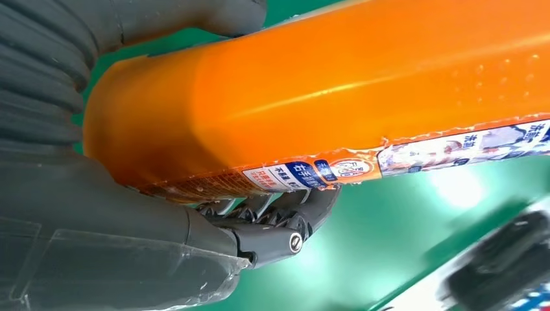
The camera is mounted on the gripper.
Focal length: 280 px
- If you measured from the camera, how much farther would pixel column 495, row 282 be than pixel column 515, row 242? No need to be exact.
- 91 millimeters.
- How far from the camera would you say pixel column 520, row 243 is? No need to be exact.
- 594 millimeters.
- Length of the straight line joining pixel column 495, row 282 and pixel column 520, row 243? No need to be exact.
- 160 millimeters.
